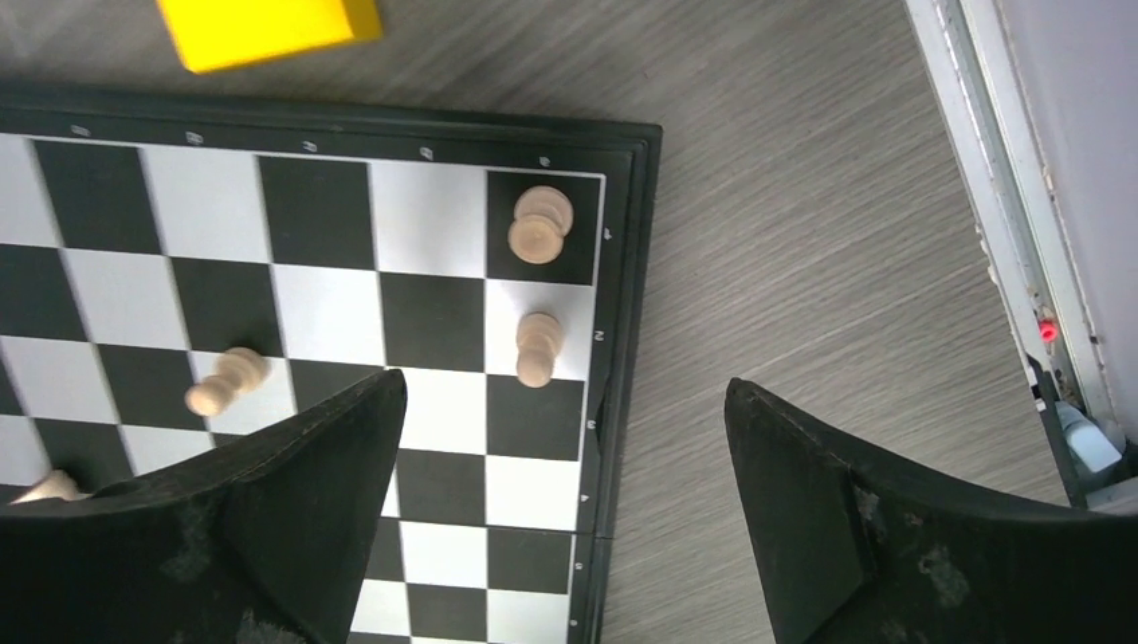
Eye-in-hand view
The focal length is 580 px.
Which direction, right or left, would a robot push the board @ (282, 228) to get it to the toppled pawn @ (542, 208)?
Right
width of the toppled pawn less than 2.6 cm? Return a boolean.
True
